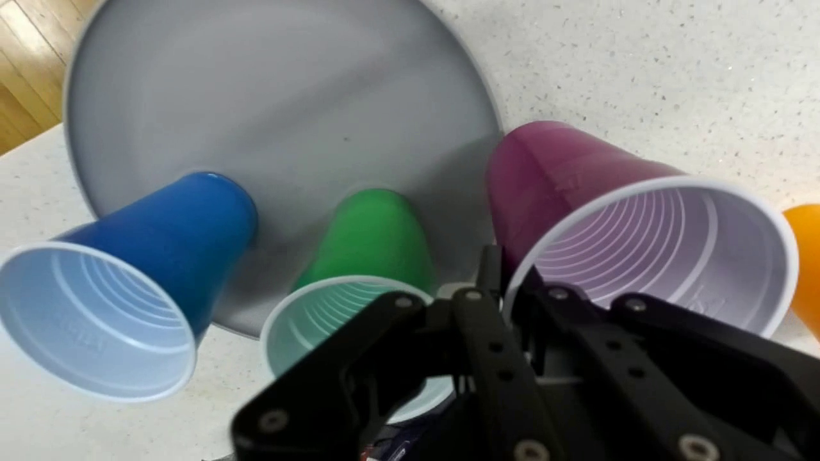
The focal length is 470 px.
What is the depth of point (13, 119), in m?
1.193
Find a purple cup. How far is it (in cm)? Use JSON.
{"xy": [567, 200], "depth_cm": 14.2}
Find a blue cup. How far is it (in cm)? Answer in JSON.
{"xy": [109, 289], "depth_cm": 26.1}
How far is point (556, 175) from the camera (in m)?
0.162
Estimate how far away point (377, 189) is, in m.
0.300
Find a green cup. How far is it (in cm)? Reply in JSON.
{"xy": [371, 261], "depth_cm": 20.7}
